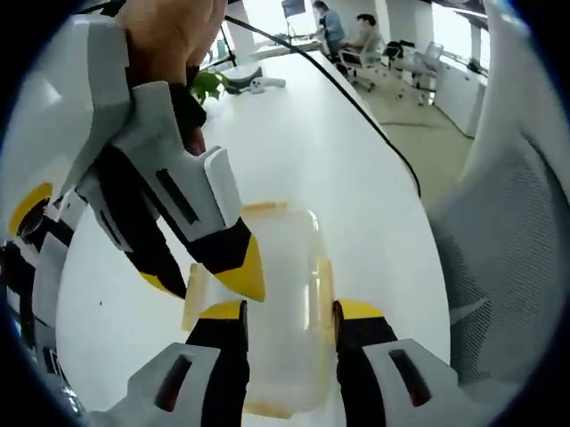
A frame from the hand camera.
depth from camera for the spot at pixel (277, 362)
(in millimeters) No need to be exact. ~151 millimetres.
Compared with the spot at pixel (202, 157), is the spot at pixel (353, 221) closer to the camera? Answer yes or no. No.
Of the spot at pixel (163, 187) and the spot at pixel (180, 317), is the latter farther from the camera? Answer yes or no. Yes.
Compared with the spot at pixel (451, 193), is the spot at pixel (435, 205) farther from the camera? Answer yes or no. Yes.
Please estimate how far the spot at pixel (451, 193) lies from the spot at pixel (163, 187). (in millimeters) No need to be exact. ~282 millimetres.
